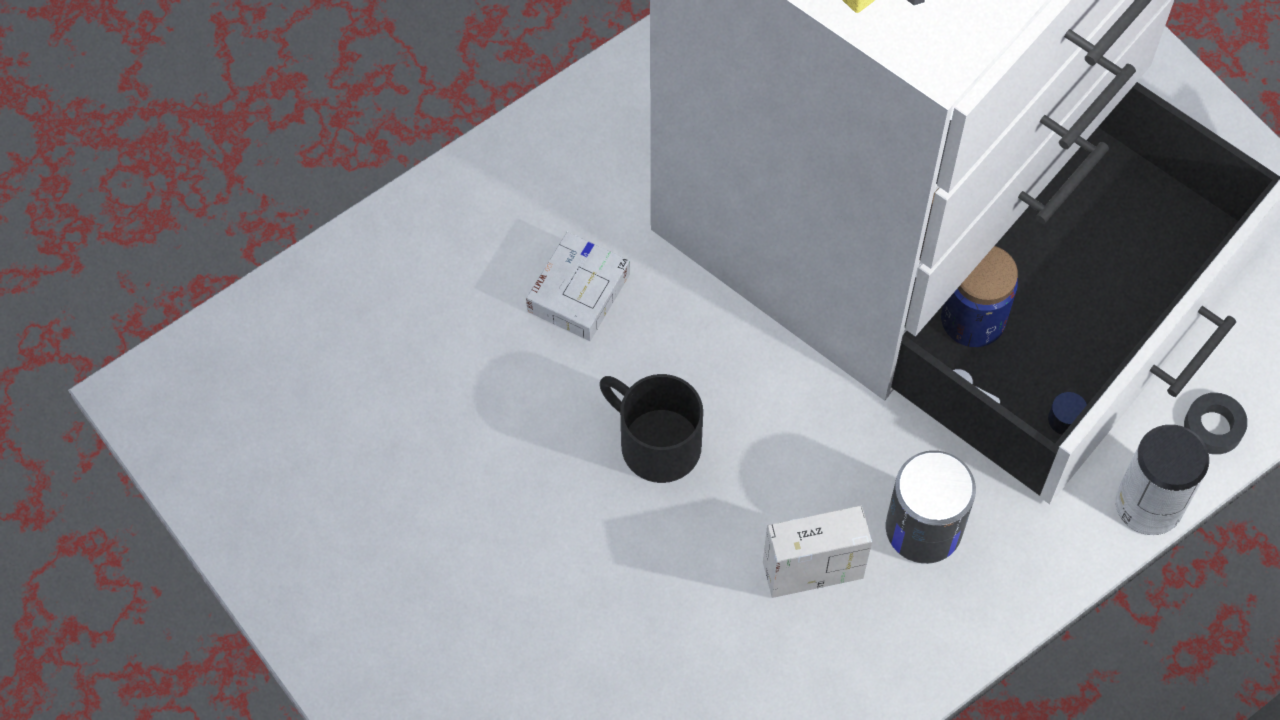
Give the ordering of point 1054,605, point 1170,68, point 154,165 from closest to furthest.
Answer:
1. point 1054,605
2. point 1170,68
3. point 154,165

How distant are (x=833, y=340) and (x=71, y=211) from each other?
158.2 centimetres

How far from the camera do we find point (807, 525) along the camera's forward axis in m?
2.163

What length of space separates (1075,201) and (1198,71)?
0.216 metres

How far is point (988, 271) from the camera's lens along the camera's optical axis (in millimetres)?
2253

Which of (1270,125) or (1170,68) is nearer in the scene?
(1170,68)

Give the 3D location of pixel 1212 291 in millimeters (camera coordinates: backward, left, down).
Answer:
(-2283, -554, -66)

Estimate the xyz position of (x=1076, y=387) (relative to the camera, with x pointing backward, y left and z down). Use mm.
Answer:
(-2319, -429, 27)

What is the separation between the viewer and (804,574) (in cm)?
219.6

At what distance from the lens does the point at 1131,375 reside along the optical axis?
2188mm

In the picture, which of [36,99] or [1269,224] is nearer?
[1269,224]

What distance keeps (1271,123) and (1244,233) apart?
1363mm

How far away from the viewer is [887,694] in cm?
219.7

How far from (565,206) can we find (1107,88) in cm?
60.4

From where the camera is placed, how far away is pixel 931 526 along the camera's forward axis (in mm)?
2160

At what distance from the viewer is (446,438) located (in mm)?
2310

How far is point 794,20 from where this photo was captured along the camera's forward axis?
1.887 metres
